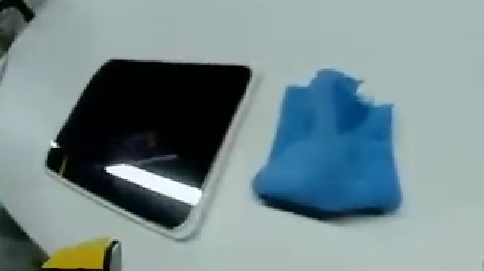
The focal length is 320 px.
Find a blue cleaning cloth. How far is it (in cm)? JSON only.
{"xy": [332, 167], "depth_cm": 18.5}
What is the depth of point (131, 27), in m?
0.40
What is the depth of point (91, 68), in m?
0.37
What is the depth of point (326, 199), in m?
0.18
